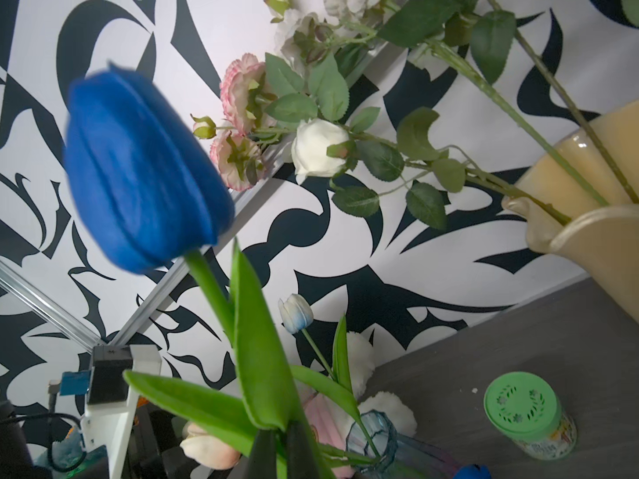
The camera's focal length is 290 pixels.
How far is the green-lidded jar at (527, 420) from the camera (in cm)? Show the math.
Physical size ~ 6.0 cm
Edge pixels: (511, 438), (554, 392)
Size in the image = sqrt((554 - 511)**2 + (438 - 392)**2) = 63 px
Depth = focal length * physical size / size in the image = 290 * 6.0 / 63 = 27.6 cm
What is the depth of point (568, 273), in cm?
42.5
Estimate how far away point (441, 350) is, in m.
0.496
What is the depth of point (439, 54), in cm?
25.7
